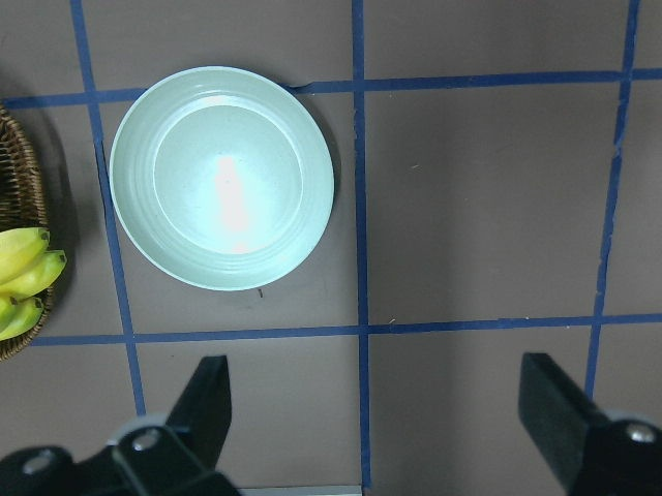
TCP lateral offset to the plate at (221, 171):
Left: 125 mm
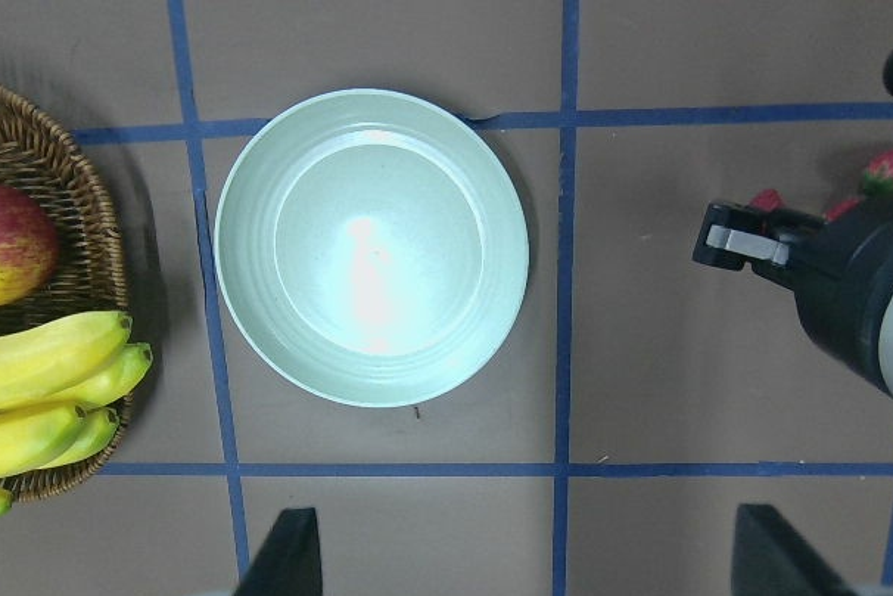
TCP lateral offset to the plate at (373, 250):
Left: 85 mm
